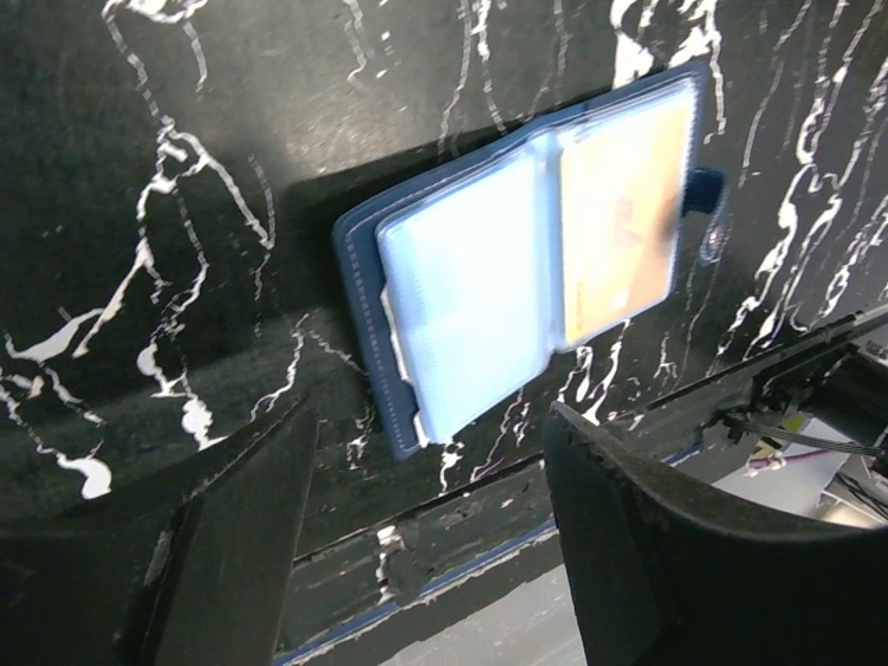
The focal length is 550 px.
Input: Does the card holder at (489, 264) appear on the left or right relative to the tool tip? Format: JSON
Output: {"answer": "right"}
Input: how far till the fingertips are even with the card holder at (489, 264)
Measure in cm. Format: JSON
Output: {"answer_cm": 5.5}
